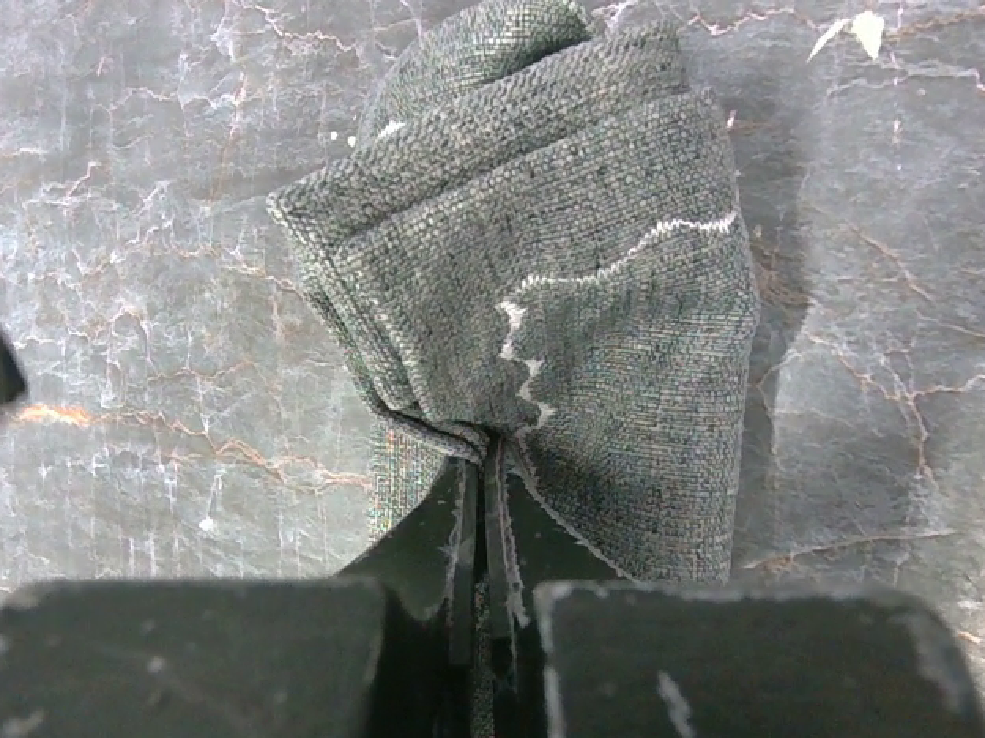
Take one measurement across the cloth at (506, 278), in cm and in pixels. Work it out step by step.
True size ≈ 7.8 cm
Opposite edges: (295, 254), (757, 307)
Size in the image = √((757 - 295)² + (307 - 254)²) = 465 px
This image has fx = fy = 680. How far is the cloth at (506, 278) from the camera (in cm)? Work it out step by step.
Depth = focal length · true size / size in the image = 680 · 7.8 / 465 = 11.4 cm
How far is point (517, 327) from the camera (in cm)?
11.3
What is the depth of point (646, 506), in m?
0.12
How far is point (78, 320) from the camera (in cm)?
26.4
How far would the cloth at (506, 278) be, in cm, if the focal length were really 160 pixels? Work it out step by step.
Depth = focal length · true size / size in the image = 160 · 7.8 / 465 = 2.7 cm
